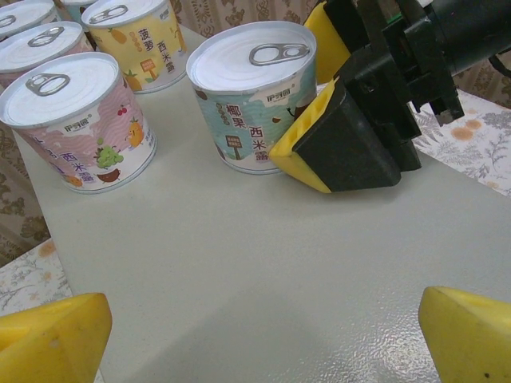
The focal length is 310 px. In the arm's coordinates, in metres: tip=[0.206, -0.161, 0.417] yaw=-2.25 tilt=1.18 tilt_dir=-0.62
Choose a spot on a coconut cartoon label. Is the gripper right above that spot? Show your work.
Coconut cartoon label: at (98, 148)
Going straight down, the gripper lands at: (282, 352)
Offset right in the picture ≈ -0.103 m
Offset up in the picture ≈ 0.110 m
Picture right, in the arm's axes = (cos(yaw), sin(yaw)) = (cos(-2.25), sin(-2.25)) = (-0.628, -0.778)
Picture up, in the arm's axes = (-sin(yaw), cos(yaw)) = (0.778, -0.628)
Move = offset right × picture right + offset up × picture up = -0.103 × (-0.628, -0.778) + 0.110 × (0.778, -0.628) = (0.150, 0.011) m
Goal = tip + move = (0.206, -0.161) + (0.150, 0.011) = (0.356, -0.150) m
Length of the move = √(0.150² + 0.011²) = 0.150 m
Lined up (within 0.02 m)? 0.150 ≥ 0.02, so no
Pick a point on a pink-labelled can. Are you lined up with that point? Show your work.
Pink-labelled can: at (73, 108)
Going straight down, the gripper lands at: (282, 352)
Offset right in the picture ≈ -0.103 m
Offset up in the picture ≈ 0.113 m
Picture right, in the arm's axes = (cos(yaw), sin(yaw)) = (cos(-2.25), sin(-2.25)) = (-0.628, -0.778)
Picture up, in the arm's axes = (-sin(yaw), cos(yaw)) = (0.778, -0.628)
Move = offset right × picture right + offset up × picture up = -0.103 × (-0.628, -0.778) + 0.113 × (0.778, -0.628) = (0.153, 0.009) m
Goal = tip + move = (0.206, -0.161) + (0.153, 0.009) = (0.359, -0.152) m
Length of the move = √(0.153² + 0.009²) = 0.153 m
Lined up (within 0.02 m)? 0.153 ≥ 0.02, so no
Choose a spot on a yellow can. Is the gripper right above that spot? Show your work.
Yellow can: at (137, 31)
Going straight down, the gripper lands at: (282, 352)
Offset right in the picture ≈ -0.097 m
Offset up in the picture ≈ 0.221 m
Picture right, in the arm's axes = (cos(yaw), sin(yaw)) = (cos(-2.25), sin(-2.25)) = (-0.628, -0.778)
Picture up, in the arm's axes = (-sin(yaw), cos(yaw)) = (0.778, -0.628)
Move = offset right × picture right + offset up × picture up = -0.097 × (-0.628, -0.778) + 0.221 × (0.778, -0.628) = (0.233, -0.063) m
Goal = tip + move = (0.206, -0.161) + (0.233, -0.063) = (0.439, -0.224) m
Length of the move = √(0.233² + (-0.063)²) = 0.241 m
Lined up (within 0.02 m)? 0.241 ≥ 0.02, so no
